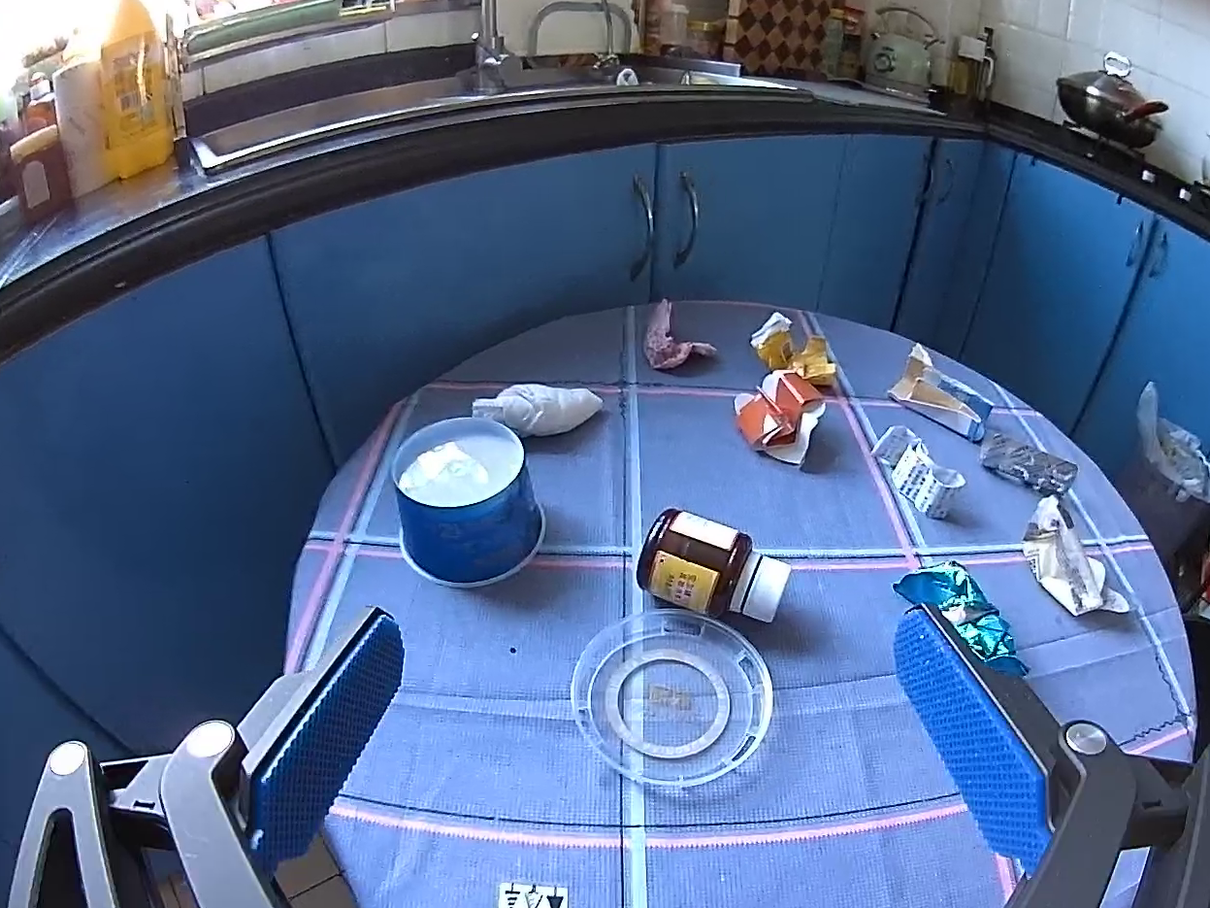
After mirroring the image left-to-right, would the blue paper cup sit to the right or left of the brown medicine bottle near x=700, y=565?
right
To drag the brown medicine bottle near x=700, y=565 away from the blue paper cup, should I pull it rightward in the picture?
yes
